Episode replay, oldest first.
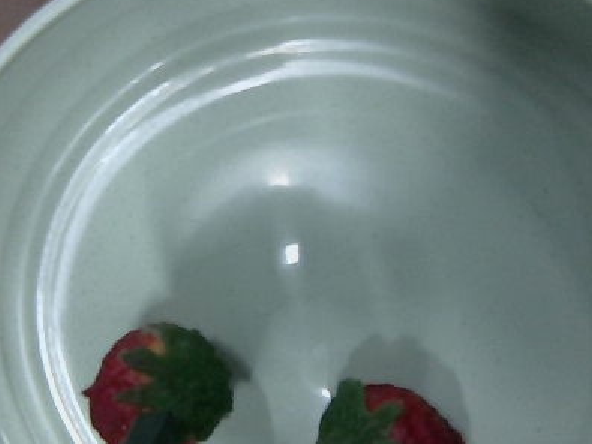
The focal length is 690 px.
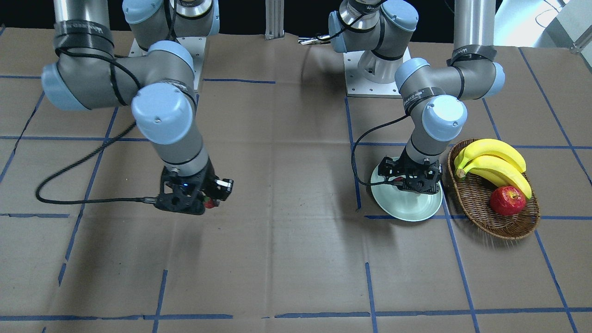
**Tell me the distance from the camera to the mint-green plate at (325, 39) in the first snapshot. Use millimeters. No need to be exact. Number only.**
153

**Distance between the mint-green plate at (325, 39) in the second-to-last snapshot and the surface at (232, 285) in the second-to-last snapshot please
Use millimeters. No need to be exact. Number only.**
64

